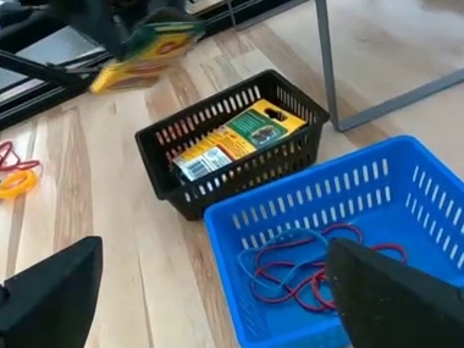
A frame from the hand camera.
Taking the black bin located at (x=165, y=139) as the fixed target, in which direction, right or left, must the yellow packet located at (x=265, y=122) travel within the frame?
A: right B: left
B
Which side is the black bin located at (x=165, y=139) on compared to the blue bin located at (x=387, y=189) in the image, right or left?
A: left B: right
A
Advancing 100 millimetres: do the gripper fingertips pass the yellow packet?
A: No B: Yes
A
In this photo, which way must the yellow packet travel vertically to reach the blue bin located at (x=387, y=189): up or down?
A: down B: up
A
